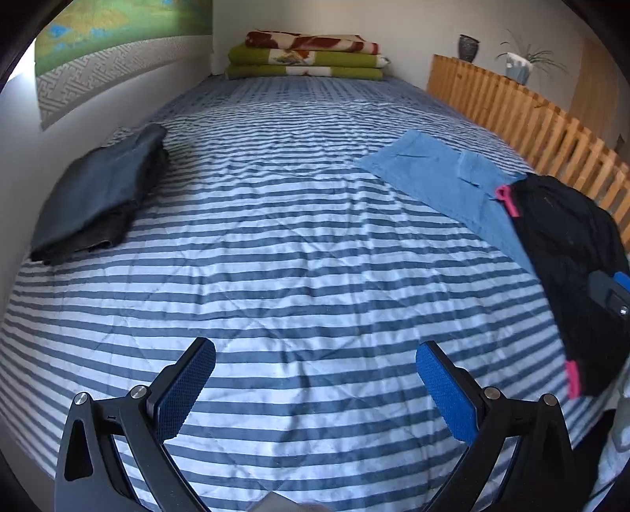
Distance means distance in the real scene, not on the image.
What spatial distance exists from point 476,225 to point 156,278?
427 millimetres

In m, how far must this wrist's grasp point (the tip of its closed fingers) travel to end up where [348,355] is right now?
0.083

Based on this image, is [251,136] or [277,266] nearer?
[277,266]

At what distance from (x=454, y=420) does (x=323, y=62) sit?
4.771ft

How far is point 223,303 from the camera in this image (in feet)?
0.725

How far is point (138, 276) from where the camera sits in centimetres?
23.1

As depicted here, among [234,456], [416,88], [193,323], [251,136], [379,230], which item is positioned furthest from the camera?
[416,88]

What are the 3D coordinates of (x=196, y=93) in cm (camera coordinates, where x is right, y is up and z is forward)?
(-56.9, 84.0, 84.3)

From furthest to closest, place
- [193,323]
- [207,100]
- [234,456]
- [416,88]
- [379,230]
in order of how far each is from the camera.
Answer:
[416,88], [207,100], [379,230], [193,323], [234,456]

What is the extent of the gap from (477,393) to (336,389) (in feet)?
0.449

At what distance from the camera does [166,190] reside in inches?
12.44

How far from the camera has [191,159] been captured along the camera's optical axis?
36.6 cm

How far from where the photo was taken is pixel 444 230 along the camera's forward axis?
0.962 ft

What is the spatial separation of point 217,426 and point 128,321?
14.5 cm

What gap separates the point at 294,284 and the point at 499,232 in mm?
314

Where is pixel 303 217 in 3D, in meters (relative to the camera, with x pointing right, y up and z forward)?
(-0.014, 0.060, 0.288)

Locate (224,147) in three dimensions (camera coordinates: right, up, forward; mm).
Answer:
(-167, 222, 388)

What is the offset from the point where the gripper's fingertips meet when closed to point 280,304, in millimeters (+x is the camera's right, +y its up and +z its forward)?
(-32, 1, 93)

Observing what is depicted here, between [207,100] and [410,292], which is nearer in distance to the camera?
[410,292]

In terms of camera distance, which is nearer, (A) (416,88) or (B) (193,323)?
(B) (193,323)

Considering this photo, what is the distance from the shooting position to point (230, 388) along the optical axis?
6.91 inches

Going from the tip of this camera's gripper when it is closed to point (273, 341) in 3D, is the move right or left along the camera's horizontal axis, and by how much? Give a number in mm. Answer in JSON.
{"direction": "left", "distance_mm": 36}

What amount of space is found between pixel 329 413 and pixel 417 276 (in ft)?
0.544

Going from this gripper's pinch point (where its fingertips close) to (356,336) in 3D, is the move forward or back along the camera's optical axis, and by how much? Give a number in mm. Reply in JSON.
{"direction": "forward", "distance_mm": 77}

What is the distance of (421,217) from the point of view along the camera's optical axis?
300 millimetres

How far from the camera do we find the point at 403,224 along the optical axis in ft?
0.953

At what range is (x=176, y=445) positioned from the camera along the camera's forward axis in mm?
139
